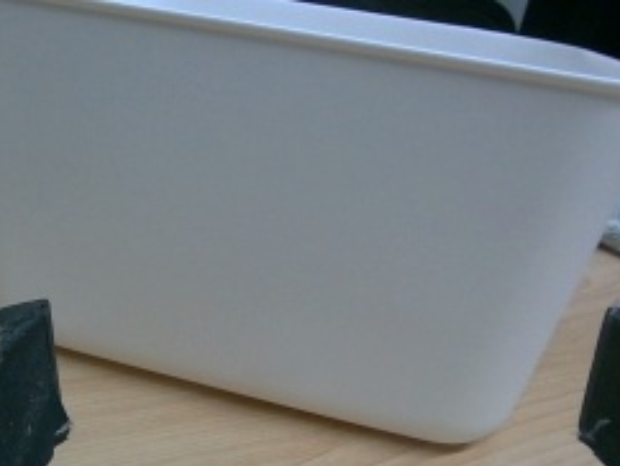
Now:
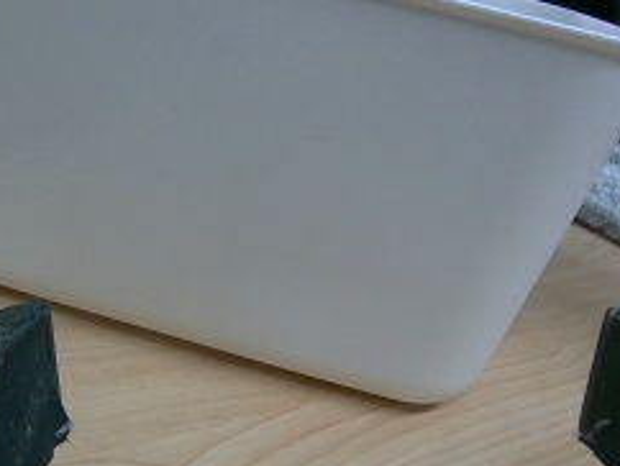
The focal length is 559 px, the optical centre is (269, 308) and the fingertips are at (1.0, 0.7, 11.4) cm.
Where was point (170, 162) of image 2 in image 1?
[192, 216]
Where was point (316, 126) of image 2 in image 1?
[328, 176]
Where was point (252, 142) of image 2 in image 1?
[267, 193]
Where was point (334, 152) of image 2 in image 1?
[347, 200]
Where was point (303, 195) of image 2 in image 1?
[320, 242]
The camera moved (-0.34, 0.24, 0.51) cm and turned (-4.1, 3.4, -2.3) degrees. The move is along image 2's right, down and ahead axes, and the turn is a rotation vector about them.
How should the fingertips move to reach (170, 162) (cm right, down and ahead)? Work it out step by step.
In image 1: (192, 216)
Lens distortion: small
With the camera's turn undone = (192, 216) rotated by (4.1, -3.4, 2.3) degrees = (161, 169)
Parallax in x = 161 - 170 = -9 px, too small to triangulate
Depth ~ 19.2 cm
Right of the camera = (x - centre x) * depth / focal length = (170 - 269) * 19.2 / 559 = -3.4 cm
Down from the camera = (y - centre y) * depth / focal length = (162 - 308) * 19.2 / 559 = -5.0 cm
From the fingertips = (right, down, depth) - fingertips = (-3.4, -5.0, 19.2) - (1.0, 0.7, 11.4) = (-4.4, -5.7, 7.8) cm
Between the fingers? no
